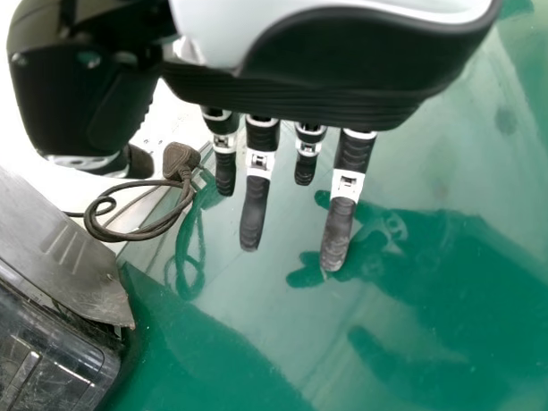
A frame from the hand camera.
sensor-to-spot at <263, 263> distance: 8.6 in.
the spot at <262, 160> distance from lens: 5.7 in.
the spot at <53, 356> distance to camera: 6.5 in.
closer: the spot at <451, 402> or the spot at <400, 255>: The spot at <451, 402>.
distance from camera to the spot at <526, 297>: 4.2 in.
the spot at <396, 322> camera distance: 5.5 in.
